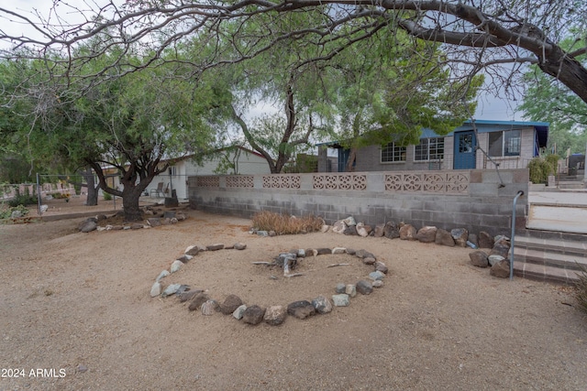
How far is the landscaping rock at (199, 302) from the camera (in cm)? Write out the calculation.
Endpoints: (188, 310), (206, 293)
Physical span ≈ 27.6 cm
Span in pixels = √((206 - 188)² + (310 - 293)²) = 25 px
Focal length ≈ 280 px
Distance = focal length × physical span / span in pixels = 280 × 27.6 / 25 = 309.1 cm
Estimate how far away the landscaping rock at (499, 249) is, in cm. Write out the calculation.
Endpoints: (491, 249), (509, 254)
Physical span ≈ 28.8 cm
Span in pixels = √((509 - 491)² + (254 - 249)²) = 19 px
Distance = focal length × physical span / span in pixels = 280 × 28.8 / 19 = 424.4 cm
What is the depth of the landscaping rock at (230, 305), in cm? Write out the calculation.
Endpoints: (220, 312), (238, 296)
Physical span ≈ 26.2 cm
Span in pixels = √((238 - 220)² + (312 - 296)²) = 24 px
Distance = focal length × physical span / span in pixels = 280 × 26.2 / 24 = 305.7 cm
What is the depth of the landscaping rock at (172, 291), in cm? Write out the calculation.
Endpoints: (161, 294), (180, 286)
Physical span ≈ 26.3 cm
Span in pixels = √((180 - 161)² + (294 - 286)²) = 21 px
Distance = focal length × physical span / span in pixels = 280 × 26.3 / 21 = 350.7 cm
